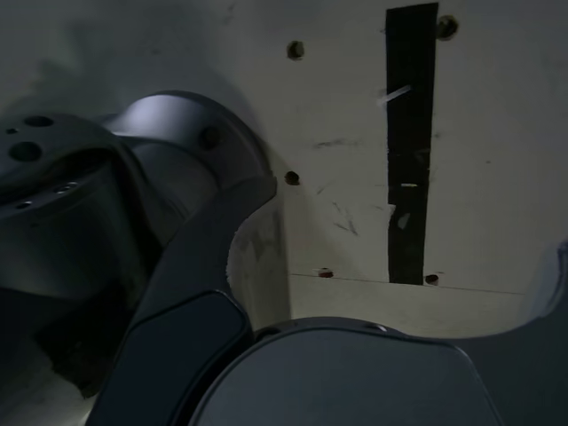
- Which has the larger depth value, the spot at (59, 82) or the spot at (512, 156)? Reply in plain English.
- That would be the spot at (59, 82).
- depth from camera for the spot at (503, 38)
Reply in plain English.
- 140 mm from the camera.
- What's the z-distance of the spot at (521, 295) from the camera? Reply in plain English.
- Somewhere near 200 mm.
